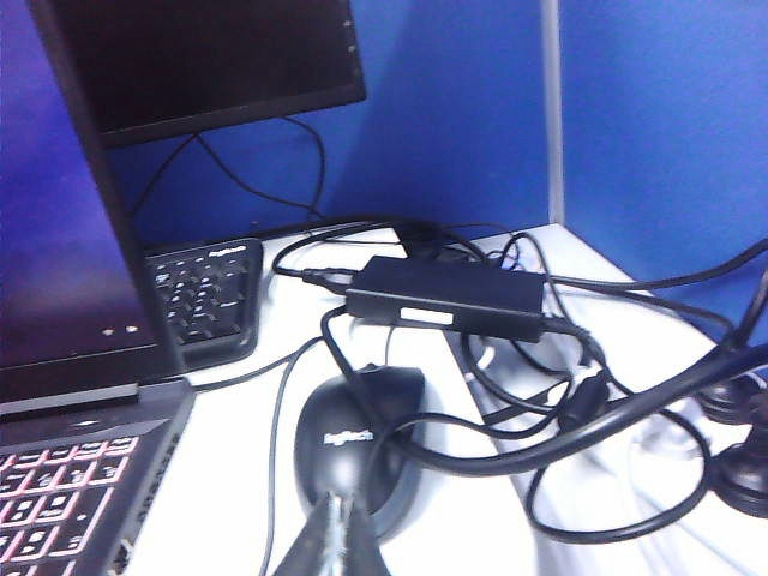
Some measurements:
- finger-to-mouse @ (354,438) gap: 13.9 centimeters
